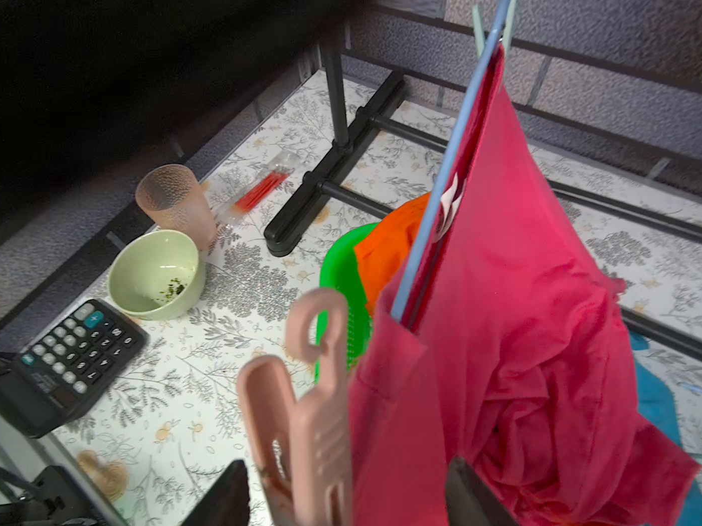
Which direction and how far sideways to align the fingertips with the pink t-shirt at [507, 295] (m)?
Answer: It's 0.151 m right.
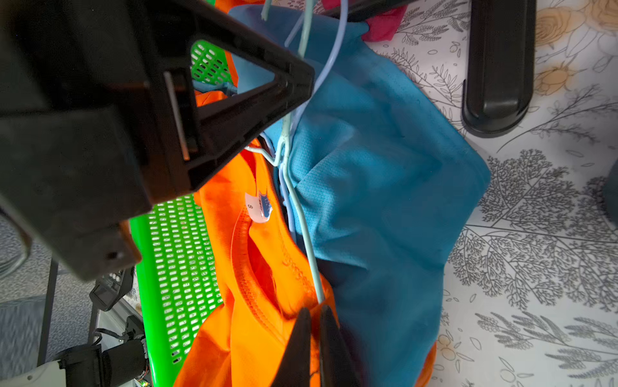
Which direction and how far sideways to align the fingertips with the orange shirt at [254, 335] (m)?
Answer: It's 0.043 m left.
